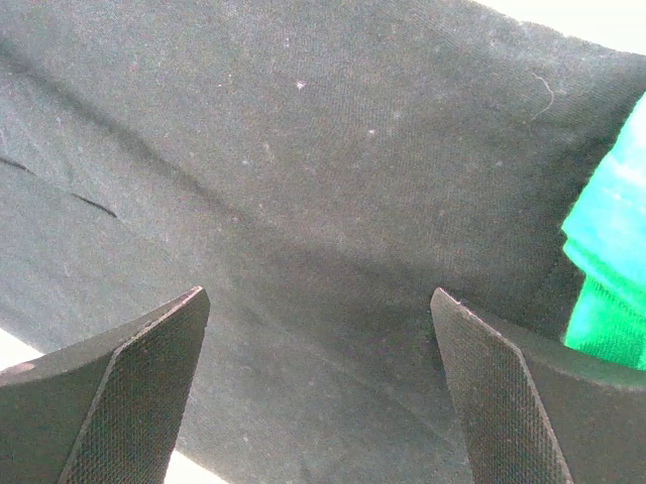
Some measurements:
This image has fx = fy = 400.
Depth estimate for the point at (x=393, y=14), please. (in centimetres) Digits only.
13.0

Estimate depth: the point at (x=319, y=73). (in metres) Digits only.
0.143

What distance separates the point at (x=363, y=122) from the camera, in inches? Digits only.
5.6

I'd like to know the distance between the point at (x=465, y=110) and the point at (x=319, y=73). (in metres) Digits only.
0.053

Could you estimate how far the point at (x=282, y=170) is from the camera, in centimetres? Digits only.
15.8

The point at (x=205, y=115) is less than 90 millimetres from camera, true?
no

